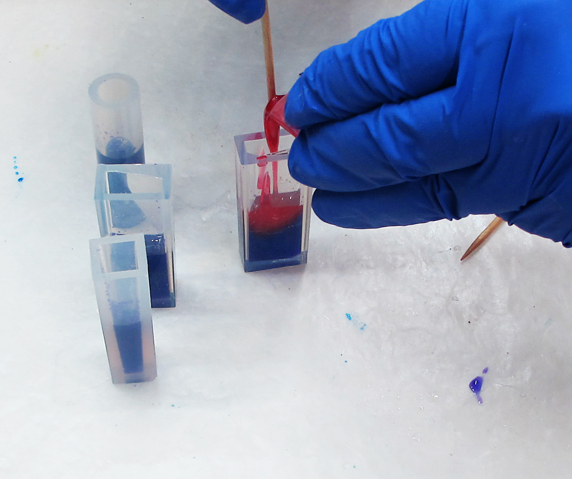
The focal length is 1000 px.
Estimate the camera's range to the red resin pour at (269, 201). 33.1 centimeters
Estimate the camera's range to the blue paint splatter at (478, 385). 32.7 centimeters
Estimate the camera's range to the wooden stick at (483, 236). 35.1 centimeters
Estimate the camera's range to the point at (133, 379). 32.0 centimeters
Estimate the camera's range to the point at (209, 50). 40.0 centimeters
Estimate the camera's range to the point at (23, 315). 33.2 centimeters
